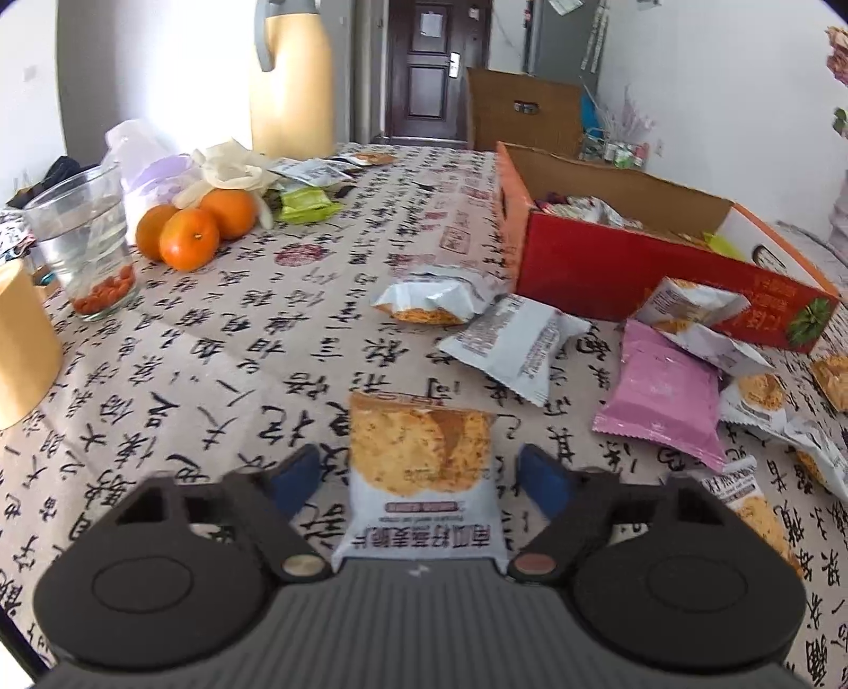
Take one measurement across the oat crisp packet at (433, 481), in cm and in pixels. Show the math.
Actual span ≈ 5.3 cm
Edge pixels: (349, 481), (494, 482)
Span in pixels = sqrt((494 - 349)^2 + (482 - 481)^2) = 145 px
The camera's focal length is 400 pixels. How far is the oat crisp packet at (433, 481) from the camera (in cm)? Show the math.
Distance = focal length * actual span / span in pixels = 400 * 5.3 / 145 = 14.6 cm
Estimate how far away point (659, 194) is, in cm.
38.7
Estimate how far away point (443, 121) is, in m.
4.128
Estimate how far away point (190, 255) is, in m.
0.267
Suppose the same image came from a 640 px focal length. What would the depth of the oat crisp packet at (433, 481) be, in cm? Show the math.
Distance = focal length * actual span / span in pixels = 640 * 5.3 / 145 = 23.4 cm
